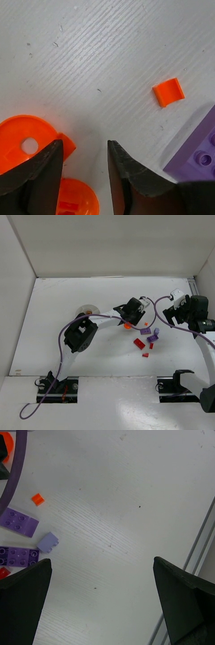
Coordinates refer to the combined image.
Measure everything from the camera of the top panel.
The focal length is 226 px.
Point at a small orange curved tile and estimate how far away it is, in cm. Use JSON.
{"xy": [168, 91], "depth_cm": 15.7}
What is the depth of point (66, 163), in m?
0.17
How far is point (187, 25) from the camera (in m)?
0.16
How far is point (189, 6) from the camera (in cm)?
15.5
